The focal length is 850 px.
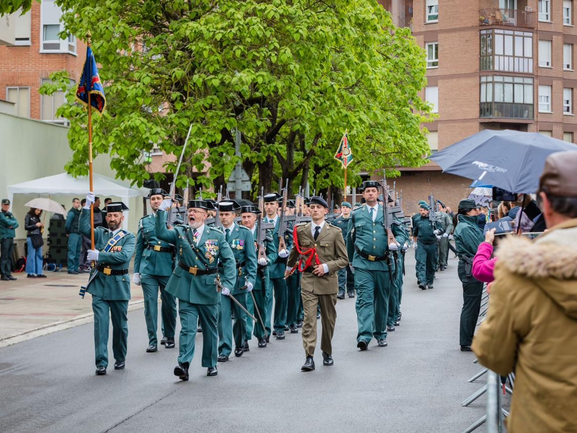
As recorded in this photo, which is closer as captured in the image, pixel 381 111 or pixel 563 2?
pixel 381 111

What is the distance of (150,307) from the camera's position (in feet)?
37.6

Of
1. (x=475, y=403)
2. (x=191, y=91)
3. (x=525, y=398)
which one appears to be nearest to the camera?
(x=525, y=398)

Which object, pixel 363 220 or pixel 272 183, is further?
pixel 272 183

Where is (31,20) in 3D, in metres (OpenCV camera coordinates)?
(-10.41, -7.91, 34.46)

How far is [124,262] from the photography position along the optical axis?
9.77m

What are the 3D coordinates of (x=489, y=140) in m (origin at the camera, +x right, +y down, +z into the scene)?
(1.43, -0.54, 6.04)

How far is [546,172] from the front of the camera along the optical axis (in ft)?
9.84

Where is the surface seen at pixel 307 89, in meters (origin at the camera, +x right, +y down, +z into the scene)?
(0.50, -3.25, 21.84)

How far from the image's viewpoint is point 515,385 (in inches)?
123

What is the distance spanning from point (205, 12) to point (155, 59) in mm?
1972

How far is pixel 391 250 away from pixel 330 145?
20014mm

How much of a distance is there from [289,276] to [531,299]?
8909mm

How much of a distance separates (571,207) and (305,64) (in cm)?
1882

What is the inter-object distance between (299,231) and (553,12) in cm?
5111

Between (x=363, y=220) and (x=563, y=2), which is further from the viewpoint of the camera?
(x=563, y=2)

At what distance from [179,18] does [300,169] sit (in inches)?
346

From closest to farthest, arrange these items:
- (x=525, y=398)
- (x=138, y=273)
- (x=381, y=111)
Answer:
(x=525, y=398) < (x=138, y=273) < (x=381, y=111)

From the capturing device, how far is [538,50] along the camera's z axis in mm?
55898

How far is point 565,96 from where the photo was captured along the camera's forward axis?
57611 millimetres

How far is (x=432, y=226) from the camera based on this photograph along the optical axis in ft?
71.0

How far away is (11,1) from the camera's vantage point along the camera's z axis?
9453 millimetres

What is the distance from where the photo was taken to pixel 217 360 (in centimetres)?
983
